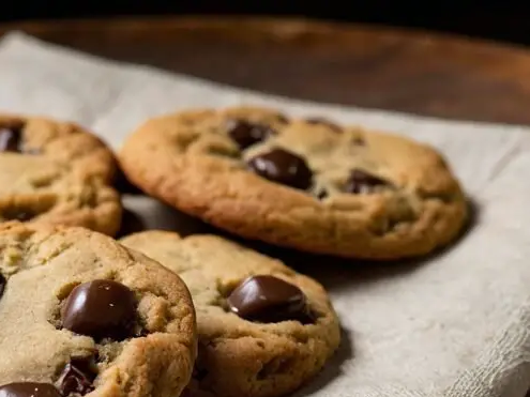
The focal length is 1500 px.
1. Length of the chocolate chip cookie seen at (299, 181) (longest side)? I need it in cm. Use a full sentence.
The length of the chocolate chip cookie seen at (299, 181) is about 8.3 cm.
